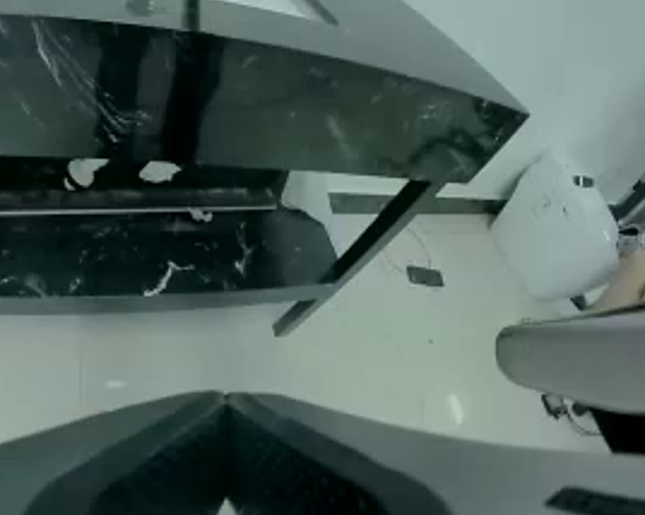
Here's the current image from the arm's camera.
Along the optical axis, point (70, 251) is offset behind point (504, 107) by 146 millimeters.
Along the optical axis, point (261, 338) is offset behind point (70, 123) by 951 millimeters.
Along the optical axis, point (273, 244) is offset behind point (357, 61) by 545 millimeters.
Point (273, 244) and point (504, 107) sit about 583 millimeters from each other.
